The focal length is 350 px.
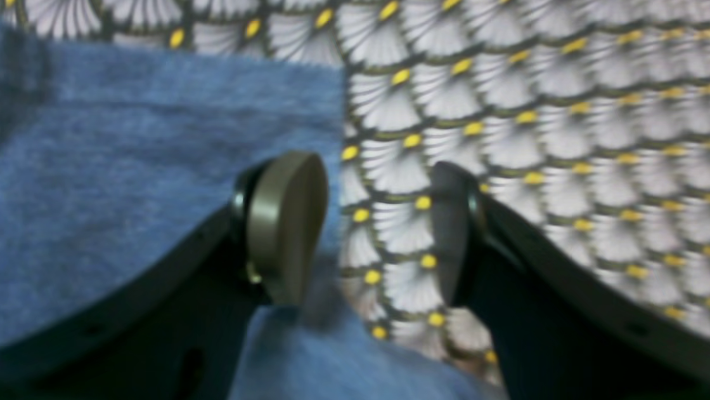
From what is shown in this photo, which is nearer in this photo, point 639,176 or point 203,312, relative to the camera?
point 203,312

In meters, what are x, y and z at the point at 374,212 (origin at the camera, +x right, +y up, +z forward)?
(0.008, -0.005, 0.144)

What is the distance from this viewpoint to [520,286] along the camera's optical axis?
7.0cm

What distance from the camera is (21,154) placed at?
0.126 m

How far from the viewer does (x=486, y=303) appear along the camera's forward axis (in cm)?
8.4

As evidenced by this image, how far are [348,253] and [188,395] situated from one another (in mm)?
83

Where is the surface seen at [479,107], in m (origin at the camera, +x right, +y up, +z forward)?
(0.053, 0.039, 0.145)

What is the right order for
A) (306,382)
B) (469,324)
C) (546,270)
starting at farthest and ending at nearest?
1. (469,324)
2. (306,382)
3. (546,270)

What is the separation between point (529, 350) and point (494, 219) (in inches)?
1.16

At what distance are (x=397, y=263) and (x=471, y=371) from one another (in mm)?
65

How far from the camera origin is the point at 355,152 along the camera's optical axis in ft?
0.460

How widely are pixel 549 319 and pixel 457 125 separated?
0.098 m

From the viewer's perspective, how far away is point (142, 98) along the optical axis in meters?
0.130

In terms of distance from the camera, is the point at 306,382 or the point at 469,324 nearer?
the point at 306,382

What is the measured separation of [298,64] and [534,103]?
10.0 centimetres

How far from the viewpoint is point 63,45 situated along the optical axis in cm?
12.5

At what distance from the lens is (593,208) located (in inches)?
6.21

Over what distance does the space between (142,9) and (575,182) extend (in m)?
0.188

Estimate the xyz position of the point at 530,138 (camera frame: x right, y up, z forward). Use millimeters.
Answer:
(77, 27, 150)

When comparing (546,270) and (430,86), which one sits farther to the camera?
(430,86)

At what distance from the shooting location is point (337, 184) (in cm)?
14.1

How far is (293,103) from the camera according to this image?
0.136 meters

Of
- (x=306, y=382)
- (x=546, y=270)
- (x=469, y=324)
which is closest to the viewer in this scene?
(x=546, y=270)
